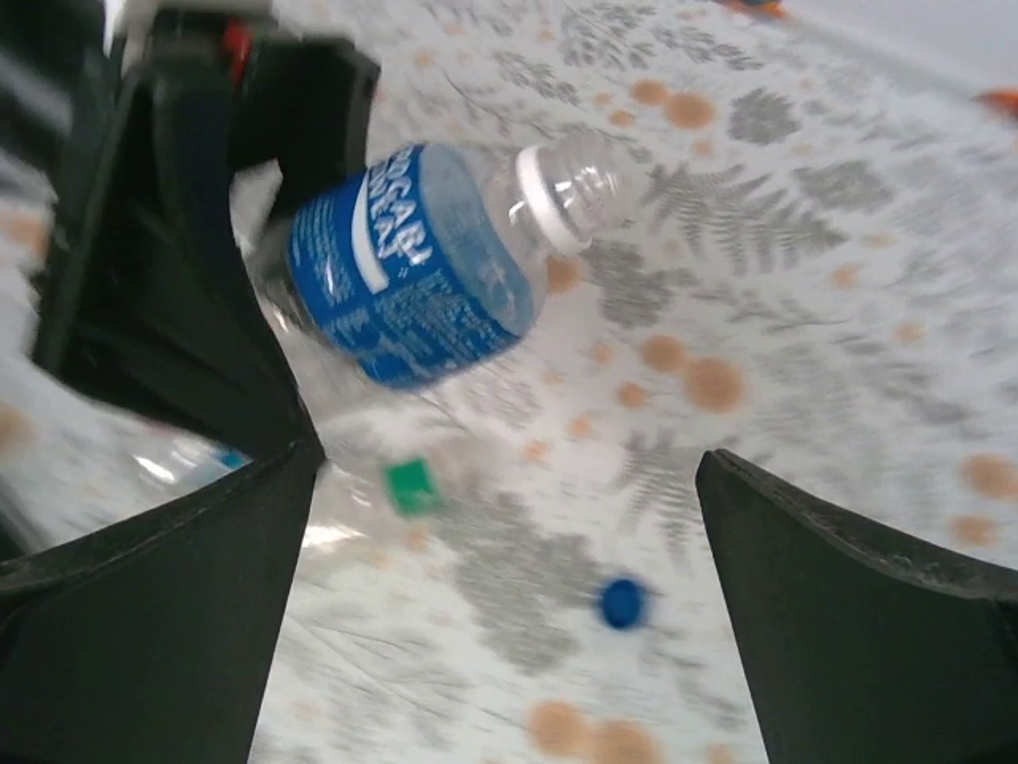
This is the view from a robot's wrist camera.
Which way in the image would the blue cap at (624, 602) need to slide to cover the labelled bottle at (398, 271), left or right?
Left.

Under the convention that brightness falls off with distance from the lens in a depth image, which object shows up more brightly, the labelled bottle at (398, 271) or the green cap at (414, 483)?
The labelled bottle.

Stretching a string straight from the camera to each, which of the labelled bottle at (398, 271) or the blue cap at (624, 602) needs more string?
The blue cap.

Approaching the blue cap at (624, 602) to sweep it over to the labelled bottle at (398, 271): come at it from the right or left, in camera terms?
Right.

